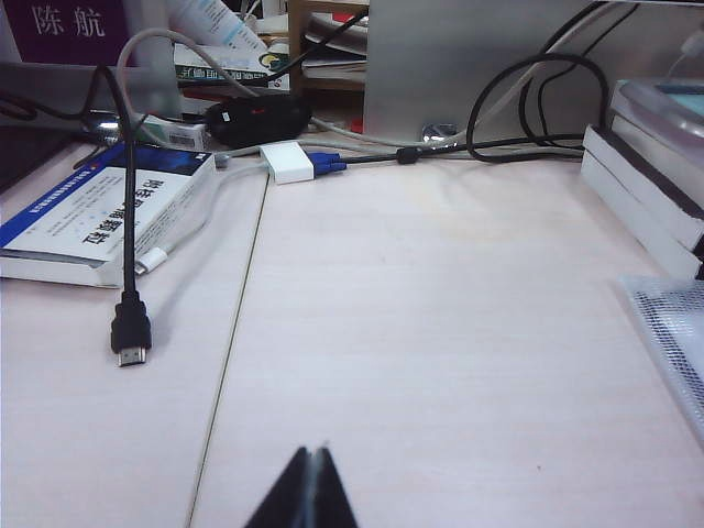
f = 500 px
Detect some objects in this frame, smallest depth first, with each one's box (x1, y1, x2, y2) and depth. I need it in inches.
1. white book: [0, 144, 215, 287], 13.5 in
2. clear mesh plastic pouch: [622, 277, 704, 448], 13.6 in
3. white cable: [135, 163, 267, 274], 14.1 in
4. white book: [584, 127, 704, 257], 14.7 in
5. white book: [582, 151, 704, 278], 15.0 in
6. white book: [612, 114, 704, 208], 15.6 in
7. stack of books: [582, 116, 704, 279], 15.9 in
8. white cable: [117, 28, 256, 147], 17.6 in
9. purple name card: [3, 0, 129, 66], 18.7 in
10. black cable: [518, 1, 608, 146], 19.0 in
11. black cable: [0, 68, 101, 121], 20.2 in
12. black cable: [338, 134, 583, 164], 20.7 in

